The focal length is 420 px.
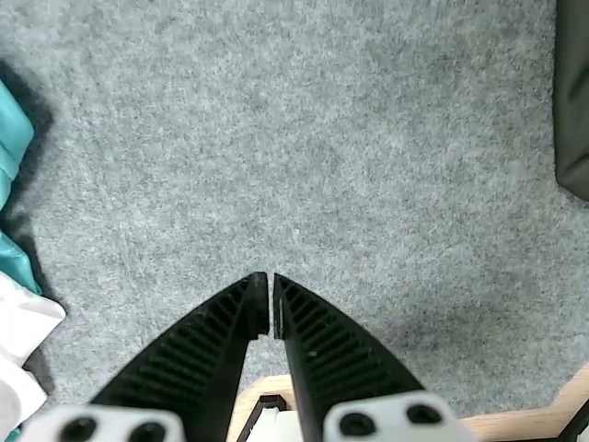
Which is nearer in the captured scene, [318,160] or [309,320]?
[309,320]

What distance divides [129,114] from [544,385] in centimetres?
29.4

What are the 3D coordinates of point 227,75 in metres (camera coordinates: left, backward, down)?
(0.029, -0.216, -0.073)

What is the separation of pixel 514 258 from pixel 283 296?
0.17 m

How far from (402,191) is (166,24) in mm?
150

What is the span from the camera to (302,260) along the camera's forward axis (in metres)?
0.24

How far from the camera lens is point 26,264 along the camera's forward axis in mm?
243

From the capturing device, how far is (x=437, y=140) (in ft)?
0.72

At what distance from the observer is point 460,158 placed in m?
0.22

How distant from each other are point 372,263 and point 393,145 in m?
0.07

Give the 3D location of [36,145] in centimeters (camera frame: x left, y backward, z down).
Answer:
(13.6, -23.0, -3.9)

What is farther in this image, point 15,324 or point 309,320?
point 15,324

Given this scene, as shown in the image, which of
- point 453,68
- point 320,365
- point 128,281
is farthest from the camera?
point 128,281

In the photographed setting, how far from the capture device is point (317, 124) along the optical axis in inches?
8.71

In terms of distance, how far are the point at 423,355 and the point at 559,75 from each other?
0.562 ft

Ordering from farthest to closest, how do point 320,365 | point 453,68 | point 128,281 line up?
point 128,281 → point 453,68 → point 320,365

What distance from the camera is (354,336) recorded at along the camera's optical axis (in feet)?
0.33

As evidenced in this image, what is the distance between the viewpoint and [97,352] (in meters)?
0.27

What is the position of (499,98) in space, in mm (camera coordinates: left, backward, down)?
(-110, -214, -61)

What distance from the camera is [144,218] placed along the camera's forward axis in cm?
24.0

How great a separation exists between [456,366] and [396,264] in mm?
79

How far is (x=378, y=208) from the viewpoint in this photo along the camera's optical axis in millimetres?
232

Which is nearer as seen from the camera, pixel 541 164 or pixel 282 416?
pixel 541 164
